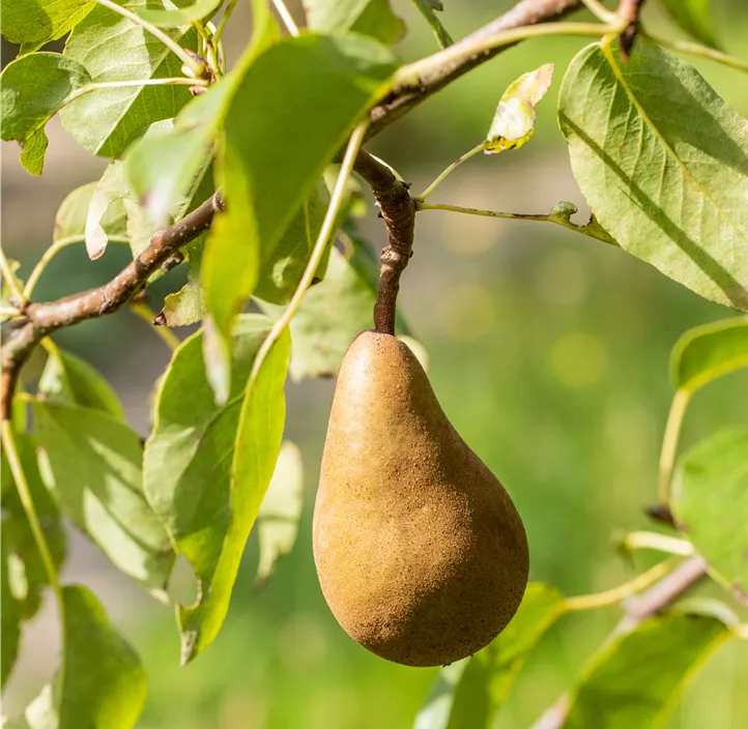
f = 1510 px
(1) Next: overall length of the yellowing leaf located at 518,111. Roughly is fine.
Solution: approx. 3cm
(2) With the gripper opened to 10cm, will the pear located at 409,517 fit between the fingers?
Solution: yes
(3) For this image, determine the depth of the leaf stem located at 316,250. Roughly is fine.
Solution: approx. 45cm
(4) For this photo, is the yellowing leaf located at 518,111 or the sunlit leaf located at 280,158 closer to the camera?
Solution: the sunlit leaf
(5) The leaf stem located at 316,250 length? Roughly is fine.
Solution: approx. 9cm
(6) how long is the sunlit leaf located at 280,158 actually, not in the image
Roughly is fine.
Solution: approx. 9cm
